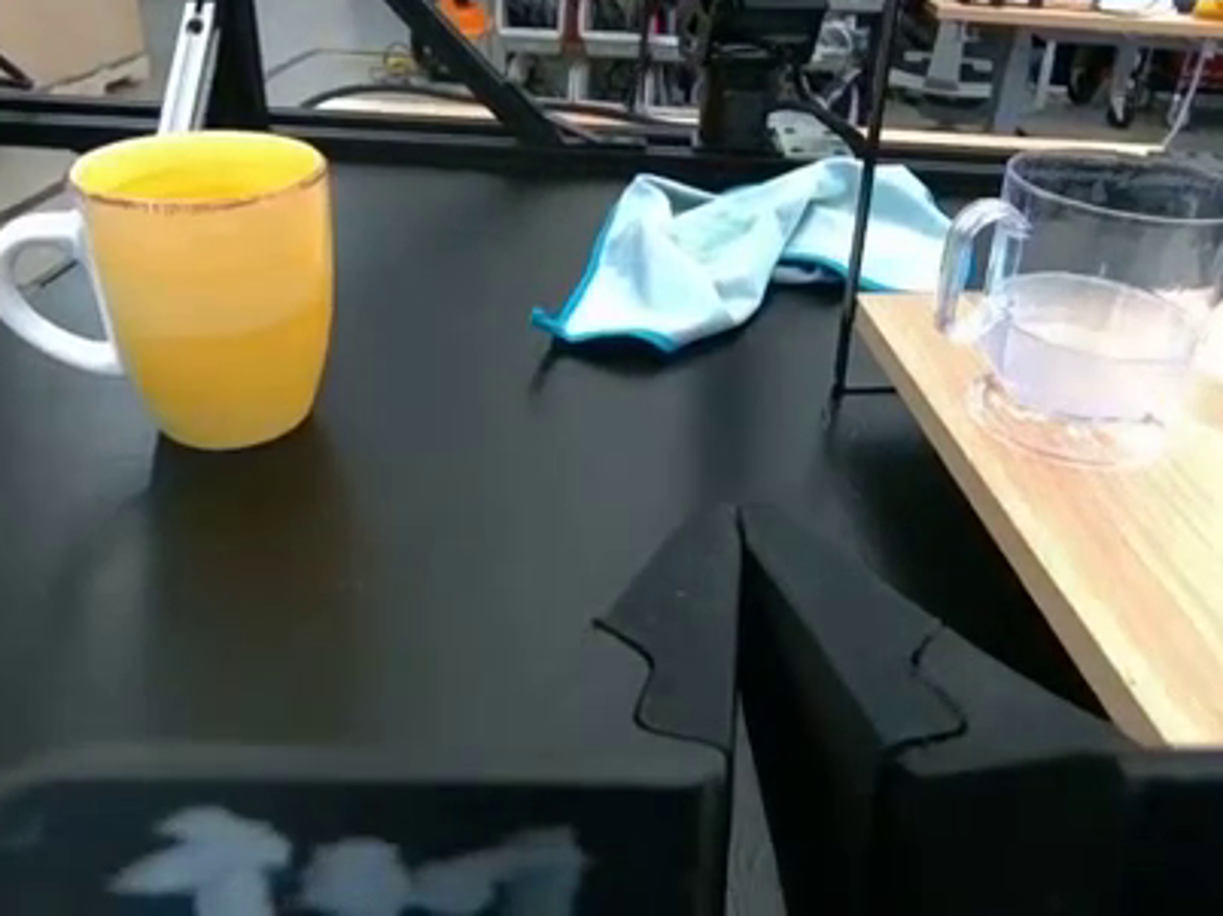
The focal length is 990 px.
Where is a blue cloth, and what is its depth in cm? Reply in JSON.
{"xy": [695, 248], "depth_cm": 53.7}
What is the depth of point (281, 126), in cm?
72.0
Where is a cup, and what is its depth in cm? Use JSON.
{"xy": [193, 232], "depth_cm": 31.8}
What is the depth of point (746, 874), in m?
0.232
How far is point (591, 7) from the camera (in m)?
2.164
